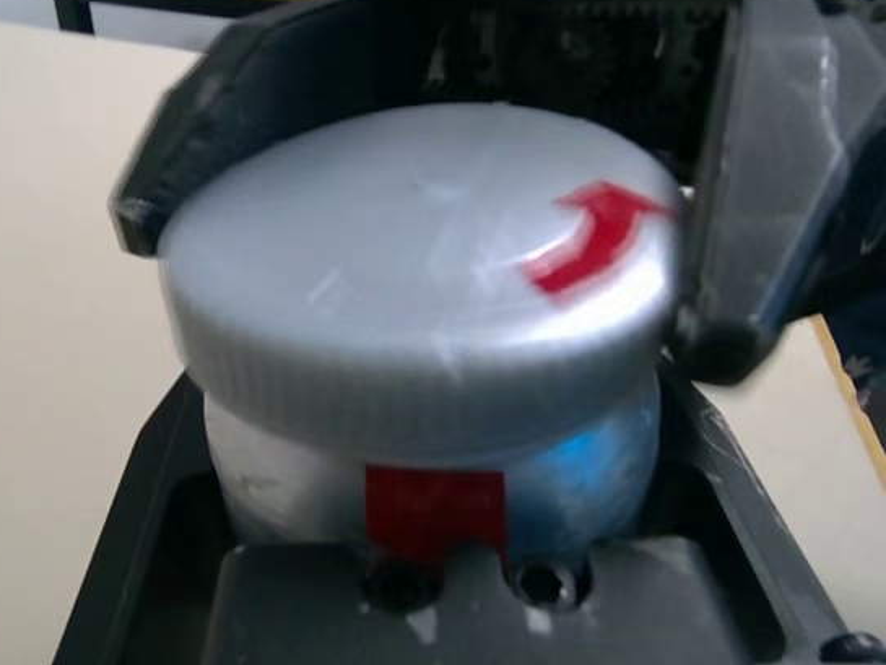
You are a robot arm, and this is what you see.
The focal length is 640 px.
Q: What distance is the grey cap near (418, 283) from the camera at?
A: 6.3 centimeters.
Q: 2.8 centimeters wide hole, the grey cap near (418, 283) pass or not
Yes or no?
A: No.
